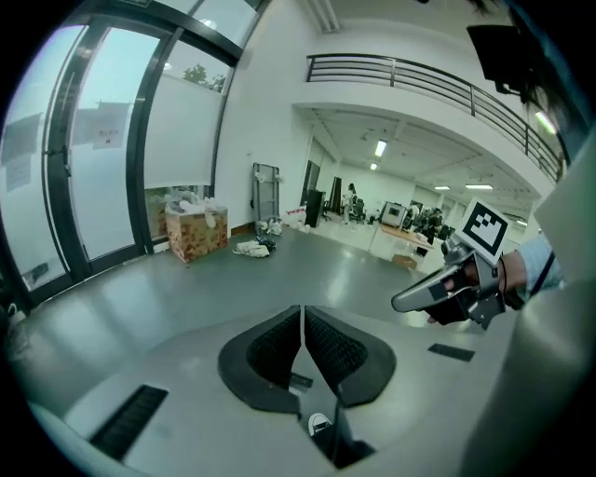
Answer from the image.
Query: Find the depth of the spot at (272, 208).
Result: 2.3 m.
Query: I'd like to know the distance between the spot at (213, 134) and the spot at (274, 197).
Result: 1.3 m.
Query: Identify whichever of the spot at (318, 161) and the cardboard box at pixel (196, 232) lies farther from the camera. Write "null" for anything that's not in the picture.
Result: The spot at (318, 161).
